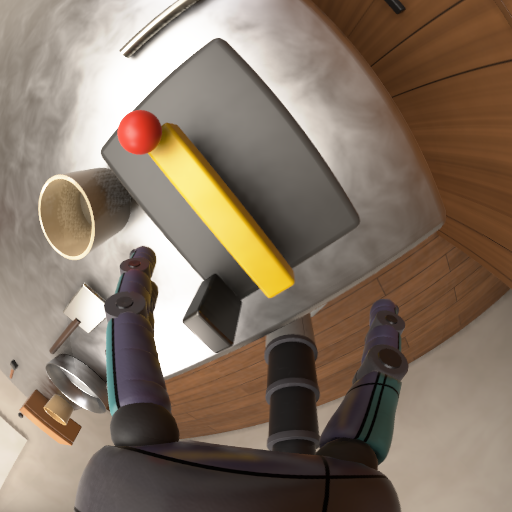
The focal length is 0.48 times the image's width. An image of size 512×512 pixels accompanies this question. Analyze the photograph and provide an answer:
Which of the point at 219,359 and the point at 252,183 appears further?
the point at 219,359

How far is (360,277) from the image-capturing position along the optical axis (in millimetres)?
276

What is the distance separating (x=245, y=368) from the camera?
5.072ft

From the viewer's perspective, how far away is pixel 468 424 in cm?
79.4

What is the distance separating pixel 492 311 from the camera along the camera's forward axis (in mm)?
1185

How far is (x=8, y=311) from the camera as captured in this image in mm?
391

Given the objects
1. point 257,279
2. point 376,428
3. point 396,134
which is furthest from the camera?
point 396,134

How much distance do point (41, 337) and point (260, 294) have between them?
54.9cm

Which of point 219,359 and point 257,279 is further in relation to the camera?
point 219,359

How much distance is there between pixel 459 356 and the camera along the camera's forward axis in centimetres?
118.5

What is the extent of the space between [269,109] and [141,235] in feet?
0.675

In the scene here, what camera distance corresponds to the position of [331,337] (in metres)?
1.381

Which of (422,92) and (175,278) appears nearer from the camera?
(175,278)

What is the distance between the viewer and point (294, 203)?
0.614ft

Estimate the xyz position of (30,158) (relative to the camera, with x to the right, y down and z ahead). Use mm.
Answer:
(-339, -147, 236)

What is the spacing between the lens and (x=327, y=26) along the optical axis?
0.164 meters

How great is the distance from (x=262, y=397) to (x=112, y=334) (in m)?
1.965

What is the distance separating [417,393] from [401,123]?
176.3 cm

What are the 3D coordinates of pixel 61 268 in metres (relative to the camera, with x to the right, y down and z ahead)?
(-0.314, 0.020, 0.309)

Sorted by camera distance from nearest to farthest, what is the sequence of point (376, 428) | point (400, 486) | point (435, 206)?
point (376, 428) → point (435, 206) → point (400, 486)

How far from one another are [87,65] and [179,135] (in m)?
0.232

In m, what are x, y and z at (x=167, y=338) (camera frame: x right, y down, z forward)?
(-0.134, 0.125, 0.341)

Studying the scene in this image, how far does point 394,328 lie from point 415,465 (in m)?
1.673
